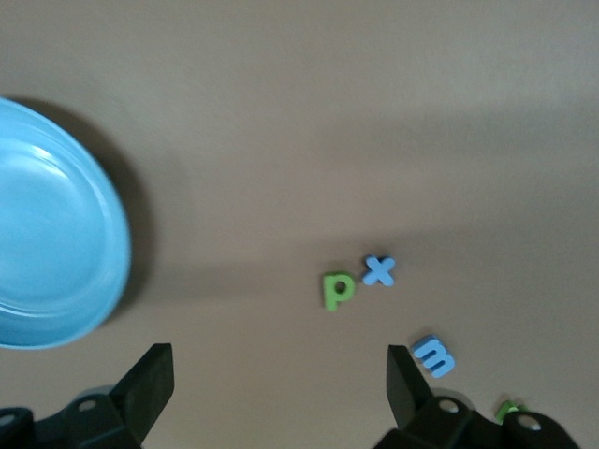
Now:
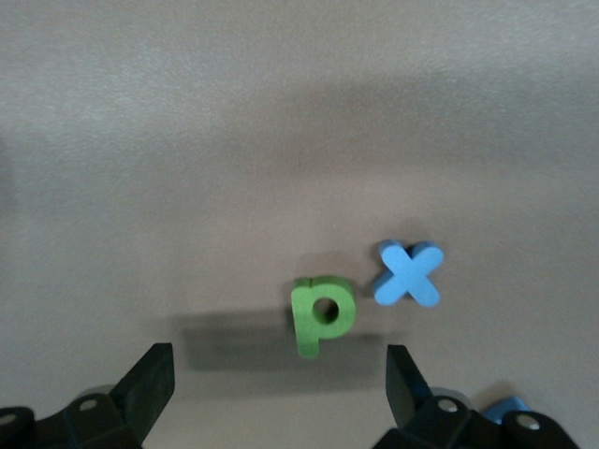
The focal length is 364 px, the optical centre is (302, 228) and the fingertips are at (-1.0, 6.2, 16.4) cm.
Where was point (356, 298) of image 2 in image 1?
[355, 282]
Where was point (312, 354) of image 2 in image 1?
[333, 308]
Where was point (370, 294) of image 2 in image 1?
[360, 280]
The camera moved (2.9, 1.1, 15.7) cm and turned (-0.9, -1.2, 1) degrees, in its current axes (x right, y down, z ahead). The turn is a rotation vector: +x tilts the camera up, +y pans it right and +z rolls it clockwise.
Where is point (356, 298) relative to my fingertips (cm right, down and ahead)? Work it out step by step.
Match in image 1: (355, 282)
Lens distortion: small
With the camera's turn undone = (355, 282) rotated by (0.9, 1.2, -1) degrees = (364, 275)
Shift in y = 275 - 298 = -23 px
Pixels from centre = 275 - 228 = 47 px
Depth = (focal length · move down - pixels from centre · move ahead) / shift = (364 · 1.1 - 47 · 15.7) / (-23) = (400.4 - 737.9) / (-23) = -337.5 / (-23) = 14.7 cm
Right of the camera = (x - centre x) · depth / focal length = (356 - 302) · 14.7 / 364 = 2.2 cm
Down from the camera = (y - centre y) · depth / focal length = (298 - 228) · 14.7 / 364 = 2.8 cm
From the fingertips = (right, down, depth) - fingertips = (2.2, 2.8, 14.7) - (-1.0, 6.2, 16.4) = (3.2, -3.4, -1.7) cm
Between the fingers? no
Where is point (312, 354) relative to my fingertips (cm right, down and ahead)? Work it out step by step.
Match in image 1: (333, 308)
Lens distortion: small
With the camera's turn undone = (333, 308) rotated by (0.9, 1.2, -1) degrees = (342, 302)
Shift in y = 302 - 354 = -52 px
Pixels from centre = 302 - 228 = 74 px
Depth = (focal length · move down - pixels from centre · move ahead) / shift = (364 · 1.1 - 74 · 15.7) / (-52) = (400.4 - 1161.8) / (-52) = -761.4 / (-52) = 14.6 cm
Right of the camera = (x - centre x) · depth / focal length = (312 - 302) · 14.6 / 364 = 0.4 cm
Down from the camera = (y - centre y) · depth / focal length = (354 - 228) · 14.6 / 364 = 5.1 cm
From the fingertips = (right, down, depth) - fingertips = (0.4, 5.1, 14.6) - (-1.0, 6.2, 16.4) = (1.4, -1.1, -1.8) cm
Between the fingers? maybe
